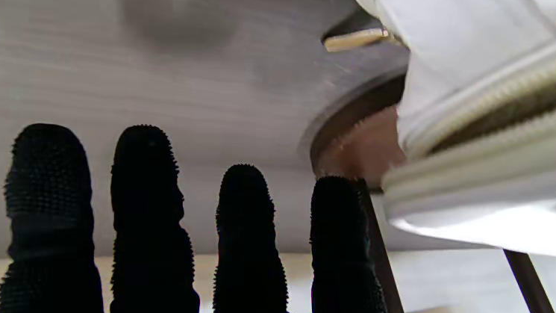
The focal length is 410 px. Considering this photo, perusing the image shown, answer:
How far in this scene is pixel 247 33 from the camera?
157mm

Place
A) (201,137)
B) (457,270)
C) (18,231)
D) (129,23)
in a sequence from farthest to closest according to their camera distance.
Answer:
1. (457,270)
2. (201,137)
3. (129,23)
4. (18,231)

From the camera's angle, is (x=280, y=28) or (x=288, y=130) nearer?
(x=280, y=28)

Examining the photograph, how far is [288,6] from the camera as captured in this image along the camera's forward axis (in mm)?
151

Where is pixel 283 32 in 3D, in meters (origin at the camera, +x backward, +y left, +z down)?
(-0.161, -0.002, -0.048)

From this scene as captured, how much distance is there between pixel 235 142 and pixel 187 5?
0.316 feet

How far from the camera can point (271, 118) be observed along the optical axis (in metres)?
0.21

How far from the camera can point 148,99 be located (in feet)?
0.58

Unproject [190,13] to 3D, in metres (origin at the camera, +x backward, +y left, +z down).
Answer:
(-0.143, 0.031, -0.050)

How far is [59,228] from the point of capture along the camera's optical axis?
0.08 m

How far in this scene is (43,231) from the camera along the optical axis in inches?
3.23

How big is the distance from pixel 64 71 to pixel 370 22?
0.12 metres

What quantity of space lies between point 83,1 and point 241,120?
3.83 inches

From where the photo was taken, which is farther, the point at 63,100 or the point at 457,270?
the point at 457,270

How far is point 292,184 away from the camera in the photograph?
0.29m

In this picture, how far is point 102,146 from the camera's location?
201 mm

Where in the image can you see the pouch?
(526, 53)
